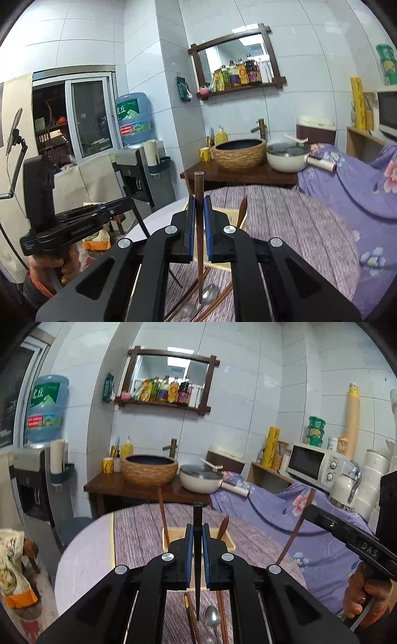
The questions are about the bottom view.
Which of point (122,553) and the microwave at (313,463) is the camera farther from?
a: the microwave at (313,463)
b: point (122,553)
Answer: a
What distance is the dark counter at (139,489) from the camera at?
a: 84.7 cm
b: 181.9 cm
Answer: a
I want to know how far the white pan at (201,479) is from the camera.
a: 152.3 cm
b: 467.7 cm
c: 266.9 cm
d: 86.9 cm
Answer: d
Estimate depth: point (143,478).
a: 306.8 cm
b: 590.6 cm
c: 82.8 cm
d: 159.4 cm
Answer: c
In this image, is the wooden spoon at (223,526) over 49 cm away from the camera?
a: No
b: Yes
Answer: a
Order the round table at (139,527) and point (196,411) by distance to the camera: which is closest?
a: point (196,411)
b: the round table at (139,527)
Answer: b
depth from camera for the black chopstick at (197,517)
a: 6.1 cm
b: 10.8 cm
Answer: b
Camera-wise, the woven basin at (149,471) or point (276,448), which is closer?
a: point (276,448)
b: the woven basin at (149,471)
Answer: b
